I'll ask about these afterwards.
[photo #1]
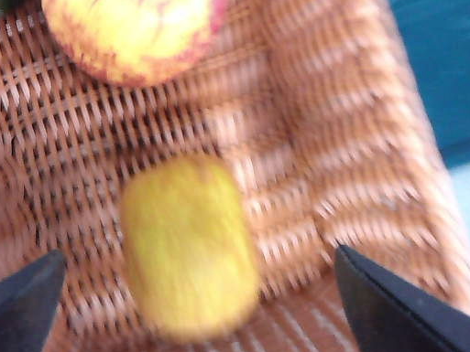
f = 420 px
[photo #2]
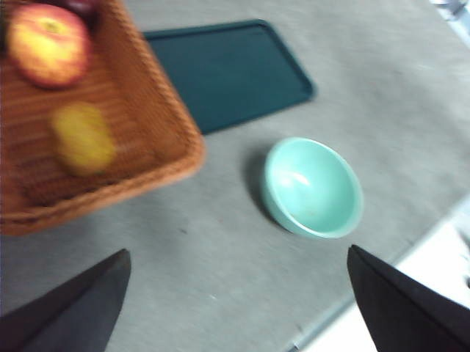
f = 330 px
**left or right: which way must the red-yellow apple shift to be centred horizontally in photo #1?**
Right.

